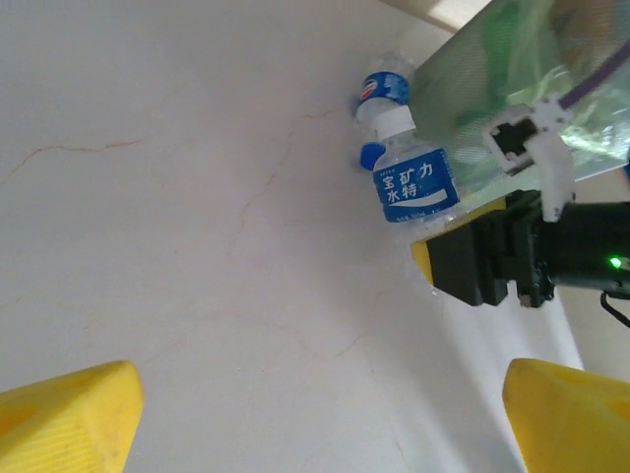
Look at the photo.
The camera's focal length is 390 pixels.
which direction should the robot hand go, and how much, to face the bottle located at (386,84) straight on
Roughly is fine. 8 centimetres to the right, then 4 centimetres up
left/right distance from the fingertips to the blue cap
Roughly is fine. 5 centimetres to the right
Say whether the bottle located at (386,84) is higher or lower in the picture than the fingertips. higher
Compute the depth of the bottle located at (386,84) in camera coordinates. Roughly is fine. about 44 centimetres
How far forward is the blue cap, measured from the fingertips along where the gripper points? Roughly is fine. about 36 centimetres
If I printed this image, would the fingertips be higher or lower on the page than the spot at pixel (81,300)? lower
